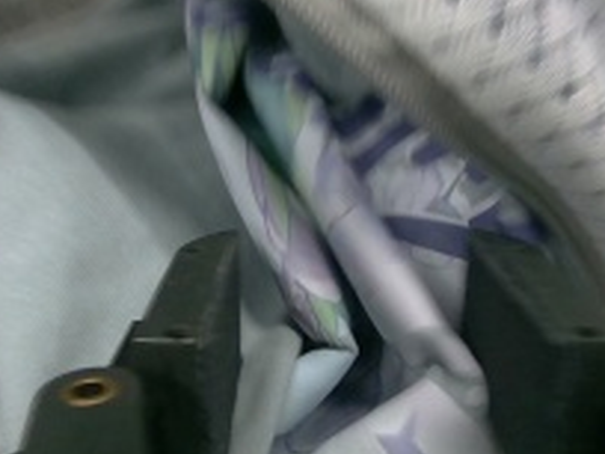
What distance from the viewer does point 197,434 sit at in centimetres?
7.0

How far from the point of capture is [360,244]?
0.09 m

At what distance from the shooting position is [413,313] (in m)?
0.09

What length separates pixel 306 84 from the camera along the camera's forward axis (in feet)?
0.30

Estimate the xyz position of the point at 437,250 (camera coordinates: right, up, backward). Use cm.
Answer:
(1.9, -0.3, -9.1)

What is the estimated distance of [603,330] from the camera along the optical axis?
0.225 feet

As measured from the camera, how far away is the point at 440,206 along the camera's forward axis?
0.09 m

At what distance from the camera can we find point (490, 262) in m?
0.08

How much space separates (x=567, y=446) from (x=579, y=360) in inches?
0.39

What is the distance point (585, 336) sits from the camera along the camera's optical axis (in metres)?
0.07

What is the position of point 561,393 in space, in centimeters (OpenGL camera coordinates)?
(2.8, -1.8, -6.8)
